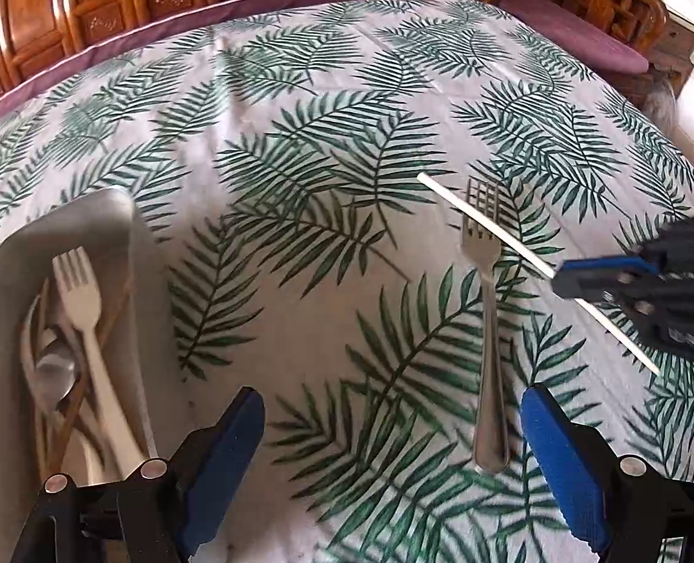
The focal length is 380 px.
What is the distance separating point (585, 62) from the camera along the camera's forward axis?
72.2cm

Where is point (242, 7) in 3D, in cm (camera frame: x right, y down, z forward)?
(-29.7, -71.4, 78.3)

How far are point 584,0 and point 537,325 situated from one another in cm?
146.6

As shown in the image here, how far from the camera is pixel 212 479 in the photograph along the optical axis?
0.268 feet

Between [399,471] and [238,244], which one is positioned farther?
[238,244]

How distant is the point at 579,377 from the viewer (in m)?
0.181

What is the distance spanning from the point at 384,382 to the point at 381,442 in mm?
30

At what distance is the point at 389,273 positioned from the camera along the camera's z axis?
0.218 m

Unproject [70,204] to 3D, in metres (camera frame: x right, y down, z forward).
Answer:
(-0.168, -0.046, 0.182)

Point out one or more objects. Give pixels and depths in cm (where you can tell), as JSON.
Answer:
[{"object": "metal fork", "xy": [490, 363], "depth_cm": 18.7}, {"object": "metal spoon", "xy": [54, 373]}, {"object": "grey tray", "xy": [4, 264]}, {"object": "white plastic fork", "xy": [84, 326], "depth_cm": 18.0}]

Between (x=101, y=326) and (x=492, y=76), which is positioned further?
(x=492, y=76)

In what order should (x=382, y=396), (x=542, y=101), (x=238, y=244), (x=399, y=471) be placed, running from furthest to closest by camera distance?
(x=542, y=101)
(x=238, y=244)
(x=382, y=396)
(x=399, y=471)

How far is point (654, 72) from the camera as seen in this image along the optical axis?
0.976 metres

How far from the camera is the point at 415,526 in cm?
14.5

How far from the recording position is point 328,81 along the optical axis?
1.107 feet

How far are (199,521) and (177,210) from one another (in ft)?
0.728

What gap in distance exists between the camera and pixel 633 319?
12.8 centimetres

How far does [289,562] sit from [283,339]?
4.44 inches
